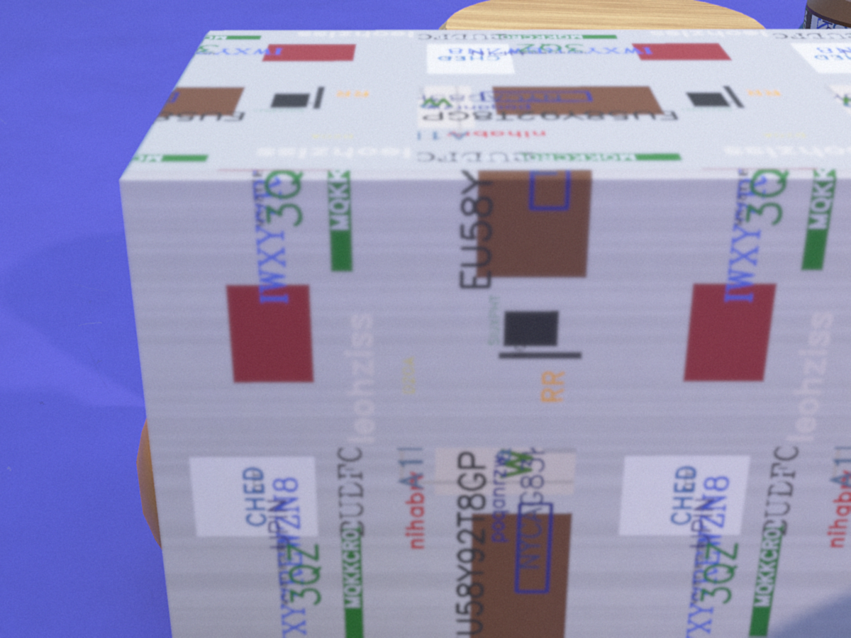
1. Compute the depth of the spot at pixel [335, 33] in camera coordinates. Use a full sentence.
The spot at pixel [335, 33] lies at roughly 7.5 inches from the camera.
2. distance from camera to the spot at pixel [827, 400]? Use a full sentence.
The spot at pixel [827, 400] appears at a camera distance of 6.0 inches.
3. Find the distance between the spot at pixel [835, 527] and the camera. Use a full sentence.
Seen from the camera, the spot at pixel [835, 527] lies at a depth of 6.3 inches.
4. Please compare the spot at pixel [225, 309] and the spot at pixel [798, 75] and say which is nearer to the camera. Use a full sentence.
Comparing the spot at pixel [225, 309] with the spot at pixel [798, 75], the nearer to the camera is the spot at pixel [225, 309].
5. Length of the straight line joining the spot at pixel [225, 309] and the spot at pixel [335, 33]? Use a full sentence.
The spot at pixel [225, 309] and the spot at pixel [335, 33] sit about 2.5 inches from each other.
6. Report the depth value at the spot at pixel [16, 349]. Use a full sentence.
In camera coordinates, the spot at pixel [16, 349] has a depth of 17.2 inches.
